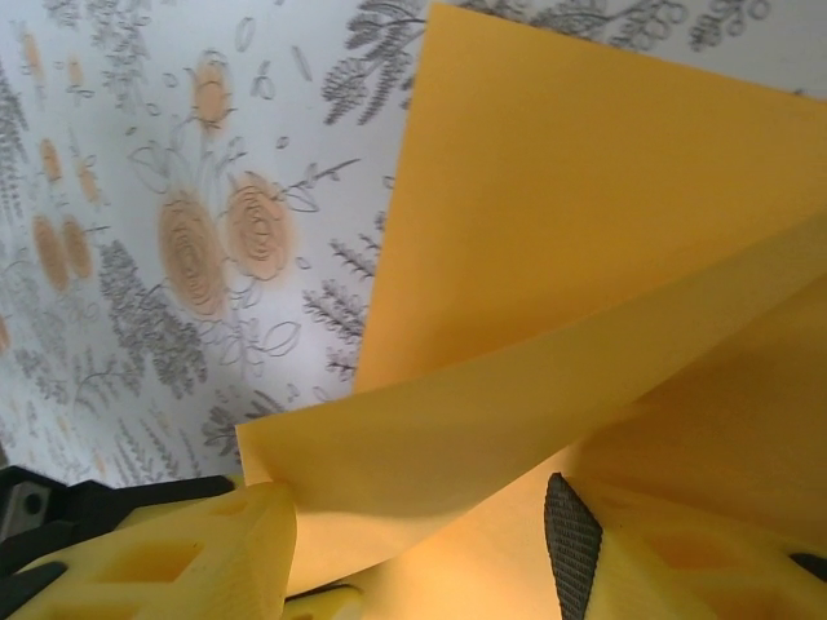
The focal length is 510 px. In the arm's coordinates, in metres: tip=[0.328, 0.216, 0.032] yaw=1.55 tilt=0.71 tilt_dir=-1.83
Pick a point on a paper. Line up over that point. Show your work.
Paper: at (627, 280)
Where the gripper would land: (423, 501)
Error right in the picture ≈ 0.026 m
Error up in the picture ≈ 0.043 m
Picture right, in the arm's axes = (cos(yaw), sin(yaw)) = (cos(1.55), sin(1.55)) = (0.021, 1.000)
Picture up, in the arm's axes = (-sin(yaw), cos(yaw)) = (-1.000, 0.021)
Move = error right · picture right + error up · picture up = 0.026 · (0.021, 1.000) + 0.043 · (-1.000, 0.021) = (-0.042, 0.027) m
Goal = tip + move = (0.328, 0.216) + (-0.042, 0.027) = (0.286, 0.243) m
Distance to move = √((-0.042)² + 0.027²) = 0.050 m
Lined up before moving (within 0.02 m)? 0.050 ≥ 0.02, so no
